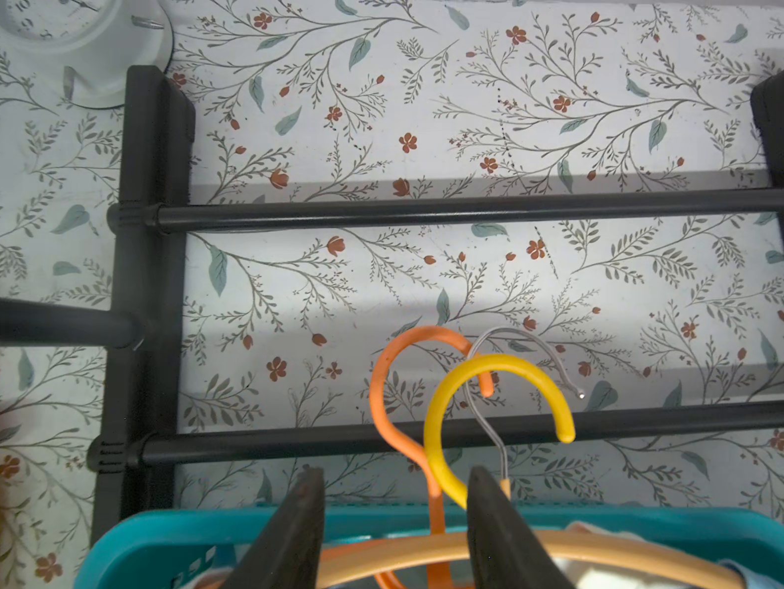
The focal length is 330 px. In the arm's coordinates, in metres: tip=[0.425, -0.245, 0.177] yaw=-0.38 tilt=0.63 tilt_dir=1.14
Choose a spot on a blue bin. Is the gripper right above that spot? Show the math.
Blue bin: at (163, 545)
Going straight down, the gripper lands at: (395, 400)
Gap right in the picture ~ -0.111 m
Gap up in the picture ~ -0.050 m
Picture right, in the arm's axes = (cos(yaw), sin(yaw)) = (cos(-0.38), sin(-0.38)) = (0.929, -0.371)
Picture up, in the arm's axes = (-sin(yaw), cos(yaw)) = (0.371, 0.929)
Move = gap right * picture right + gap up * picture up = -0.111 * (0.929, -0.371) + (-0.050) * (0.371, 0.929) = (-0.122, -0.005) m
Goal = tip + move = (0.425, -0.245) + (-0.122, -0.005) = (0.303, -0.250) m
Distance to move = sqrt((-0.122)**2 + (-0.005)**2) = 0.122 m
Lined up (within 0.02 m)? 0.122 >= 0.02, so no
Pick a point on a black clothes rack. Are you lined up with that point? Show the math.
Black clothes rack: at (133, 471)
Going straight down, the gripper lands at: (395, 400)
Gap right in the picture ~ -0.175 m
Gap up in the picture ~ -0.039 m
Picture right, in the arm's axes = (cos(yaw), sin(yaw)) = (cos(-0.38), sin(-0.38)) = (0.929, -0.371)
Picture up, in the arm's axes = (-sin(yaw), cos(yaw)) = (0.371, 0.929)
Move = gap right * picture right + gap up * picture up = -0.175 * (0.929, -0.371) + (-0.039) * (0.371, 0.929) = (-0.177, 0.029) m
Goal = tip + move = (0.425, -0.245) + (-0.177, 0.029) = (0.248, -0.216) m
Distance to move = sqrt((-0.177)**2 + 0.029**2) = 0.179 m
Lined up (within 0.02 m)? 0.179 >= 0.02, so no
